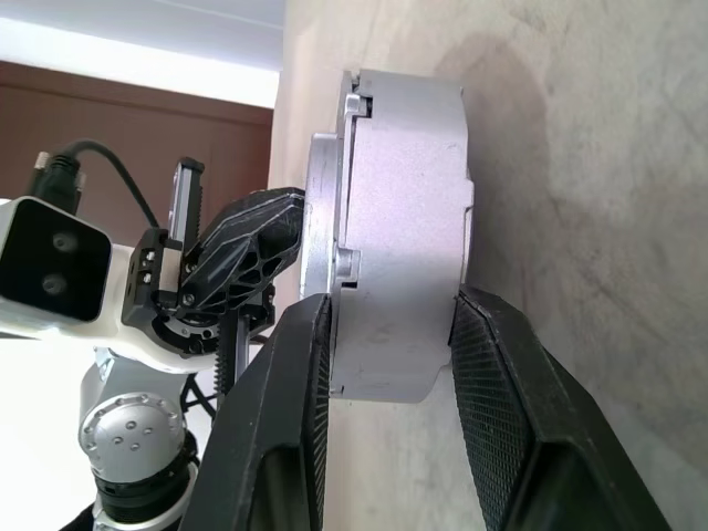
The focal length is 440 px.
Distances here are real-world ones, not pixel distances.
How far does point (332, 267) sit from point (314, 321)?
1.8 cm

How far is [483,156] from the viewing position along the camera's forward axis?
4.53 inches

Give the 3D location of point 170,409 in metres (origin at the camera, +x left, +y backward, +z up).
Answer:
(0.106, -0.259, -0.087)

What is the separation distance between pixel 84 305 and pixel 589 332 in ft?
0.528

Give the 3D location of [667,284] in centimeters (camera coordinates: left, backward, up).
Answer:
(-5.2, -6.9, -0.3)

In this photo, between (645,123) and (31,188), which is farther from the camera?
(31,188)

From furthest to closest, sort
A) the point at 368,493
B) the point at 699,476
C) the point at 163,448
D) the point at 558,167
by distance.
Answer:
the point at 163,448 → the point at 368,493 → the point at 558,167 → the point at 699,476

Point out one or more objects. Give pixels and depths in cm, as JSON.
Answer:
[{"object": "motor housing", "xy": [403, 221], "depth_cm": 8.8}]

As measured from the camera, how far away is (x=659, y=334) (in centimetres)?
7.0

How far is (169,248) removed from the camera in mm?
161

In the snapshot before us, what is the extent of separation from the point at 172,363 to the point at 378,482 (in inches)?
3.80

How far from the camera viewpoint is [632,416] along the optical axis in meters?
0.073

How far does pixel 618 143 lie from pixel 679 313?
33 mm

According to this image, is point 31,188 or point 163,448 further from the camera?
point 163,448

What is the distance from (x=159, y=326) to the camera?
168 mm

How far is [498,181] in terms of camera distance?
4.25 inches

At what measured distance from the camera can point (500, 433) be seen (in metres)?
0.065

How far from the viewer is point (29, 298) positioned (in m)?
0.143
